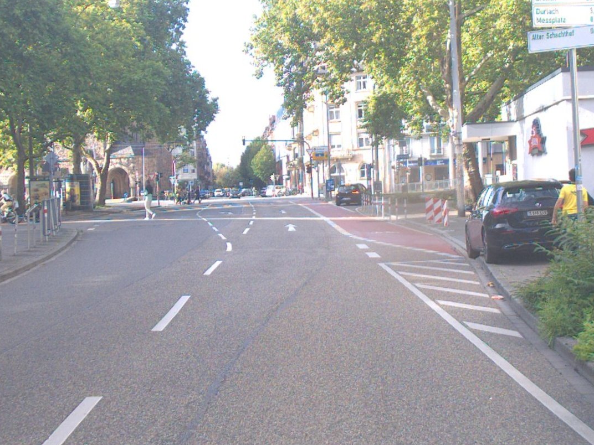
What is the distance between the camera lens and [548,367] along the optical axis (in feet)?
24.4

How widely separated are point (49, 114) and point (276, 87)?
50.5 ft

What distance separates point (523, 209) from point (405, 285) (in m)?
3.34

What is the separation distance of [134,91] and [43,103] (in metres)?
8.21

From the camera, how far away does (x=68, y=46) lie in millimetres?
55105

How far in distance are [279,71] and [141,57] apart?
1253 inches

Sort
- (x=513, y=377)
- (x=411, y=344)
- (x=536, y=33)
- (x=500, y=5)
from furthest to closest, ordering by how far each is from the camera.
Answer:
(x=500, y=5), (x=536, y=33), (x=411, y=344), (x=513, y=377)

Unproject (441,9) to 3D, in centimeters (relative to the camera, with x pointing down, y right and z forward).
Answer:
(-877, 623, 3818)

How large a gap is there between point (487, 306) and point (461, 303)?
19.2 inches

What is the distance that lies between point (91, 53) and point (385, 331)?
4921 cm

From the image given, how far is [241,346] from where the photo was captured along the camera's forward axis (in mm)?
8587

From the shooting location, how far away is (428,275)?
49.4ft

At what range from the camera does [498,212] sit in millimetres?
15484

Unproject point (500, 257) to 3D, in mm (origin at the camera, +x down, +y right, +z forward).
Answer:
(592, 3595, 15785)

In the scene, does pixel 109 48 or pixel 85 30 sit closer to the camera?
pixel 109 48

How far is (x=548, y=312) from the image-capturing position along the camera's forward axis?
335 inches

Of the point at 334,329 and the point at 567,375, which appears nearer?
the point at 567,375

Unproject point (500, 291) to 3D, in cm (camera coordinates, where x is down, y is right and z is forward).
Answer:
(94, 290, 1274)

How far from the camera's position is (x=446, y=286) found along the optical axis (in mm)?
13256

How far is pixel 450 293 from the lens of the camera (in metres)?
12.5

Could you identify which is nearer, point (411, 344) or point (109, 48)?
point (411, 344)

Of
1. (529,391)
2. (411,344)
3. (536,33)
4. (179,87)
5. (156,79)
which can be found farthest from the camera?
(179,87)

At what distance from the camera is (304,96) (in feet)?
159
